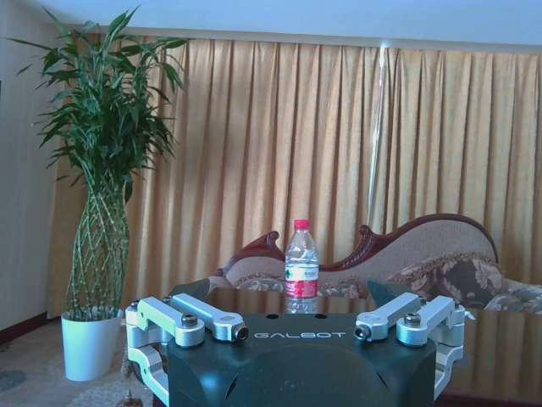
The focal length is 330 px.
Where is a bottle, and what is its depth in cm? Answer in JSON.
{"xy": [301, 252], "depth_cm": 64.1}
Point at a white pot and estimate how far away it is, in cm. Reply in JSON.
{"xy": [89, 342], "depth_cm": 185.3}
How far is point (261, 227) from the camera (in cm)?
260.2
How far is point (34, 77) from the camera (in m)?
2.399
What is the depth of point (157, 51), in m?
2.626
